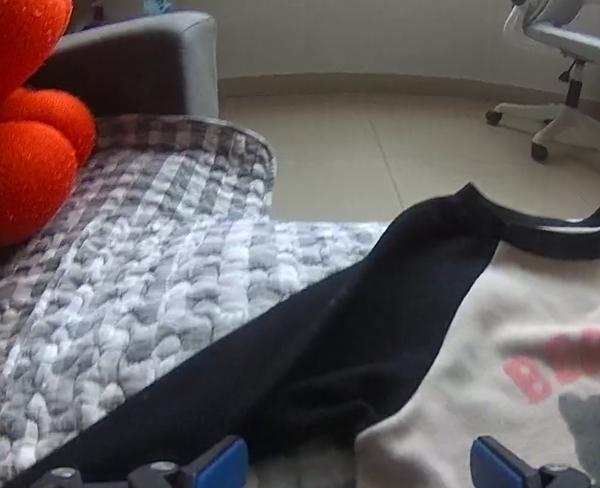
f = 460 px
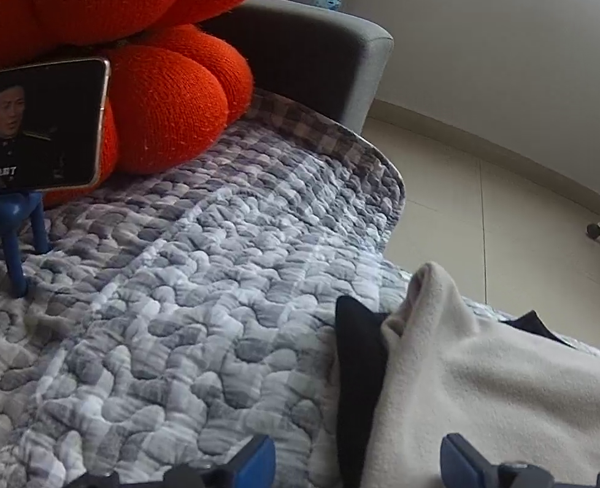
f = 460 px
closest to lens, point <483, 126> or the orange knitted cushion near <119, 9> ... the orange knitted cushion near <119, 9>
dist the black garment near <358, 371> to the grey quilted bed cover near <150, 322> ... 10.6 cm
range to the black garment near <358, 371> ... 18.8 cm
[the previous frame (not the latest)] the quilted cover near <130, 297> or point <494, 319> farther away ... the quilted cover near <130, 297>
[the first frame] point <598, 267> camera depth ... 25.4 cm
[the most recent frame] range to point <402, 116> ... 196.3 cm
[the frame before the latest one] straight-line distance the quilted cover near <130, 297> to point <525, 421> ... 22.6 cm
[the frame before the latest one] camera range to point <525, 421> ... 17.3 cm
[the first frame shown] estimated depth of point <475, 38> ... 184.2 cm
